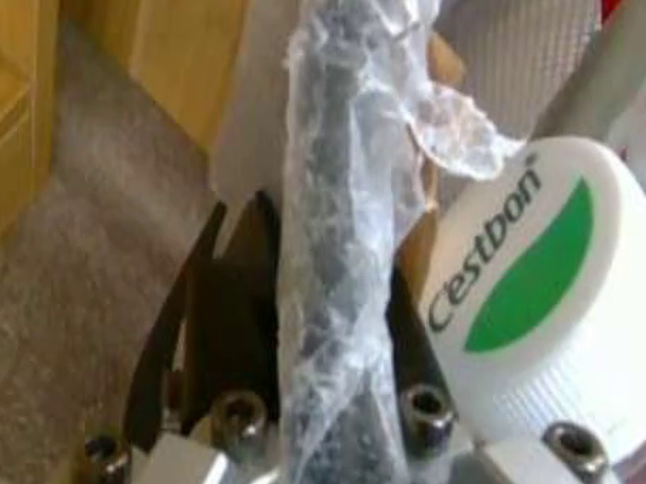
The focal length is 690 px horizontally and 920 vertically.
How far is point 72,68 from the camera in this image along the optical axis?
45.8cm

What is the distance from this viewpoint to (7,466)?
0.351 metres

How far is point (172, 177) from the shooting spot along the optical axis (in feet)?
1.510

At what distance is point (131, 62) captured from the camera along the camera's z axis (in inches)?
18.39

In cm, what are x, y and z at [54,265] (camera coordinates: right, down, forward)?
(-16.4, 1.1, 40.2)

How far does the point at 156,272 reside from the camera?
428mm

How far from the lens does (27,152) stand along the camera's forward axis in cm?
37.3

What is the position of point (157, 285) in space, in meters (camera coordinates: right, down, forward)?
(-0.105, 0.020, 0.426)

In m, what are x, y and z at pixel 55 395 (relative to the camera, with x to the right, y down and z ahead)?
(-0.152, 0.066, 0.375)

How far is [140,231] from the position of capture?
0.434 meters

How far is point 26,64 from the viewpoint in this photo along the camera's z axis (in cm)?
33.7

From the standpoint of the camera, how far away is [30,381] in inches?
14.63
